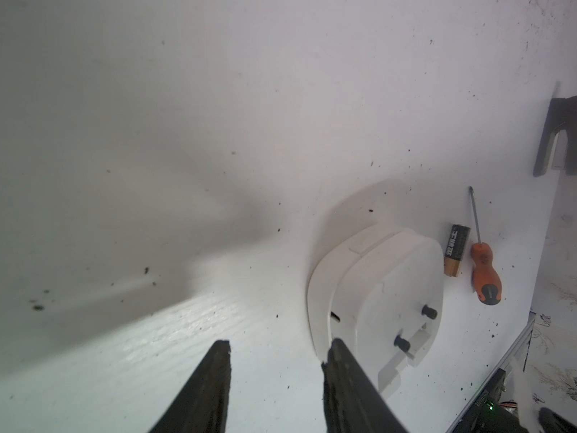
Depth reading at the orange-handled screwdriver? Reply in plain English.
The camera is 28.8 cm from the orange-handled screwdriver.
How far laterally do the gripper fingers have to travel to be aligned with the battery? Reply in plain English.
Should be 17.7 cm to the right.
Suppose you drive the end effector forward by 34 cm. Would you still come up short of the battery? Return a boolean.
false
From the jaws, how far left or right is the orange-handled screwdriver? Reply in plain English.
From here, 24.3 cm to the right.
